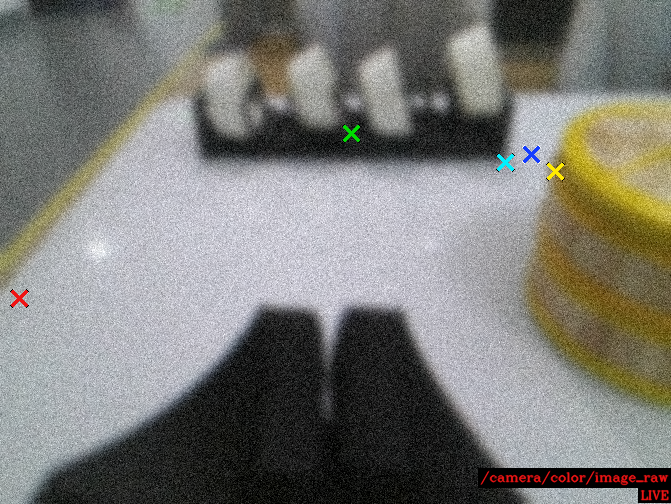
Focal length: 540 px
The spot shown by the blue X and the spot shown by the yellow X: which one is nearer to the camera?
The spot shown by the yellow X.
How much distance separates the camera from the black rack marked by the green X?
I'd estimate 71.4 centimetres.
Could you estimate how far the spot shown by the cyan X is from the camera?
It's 69.8 centimetres away.
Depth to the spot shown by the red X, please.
Approximately 50.4 centimetres.
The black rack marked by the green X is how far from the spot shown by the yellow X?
They're about 34.4 centimetres apart.
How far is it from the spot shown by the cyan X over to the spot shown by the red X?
They're about 56.7 centimetres apart.
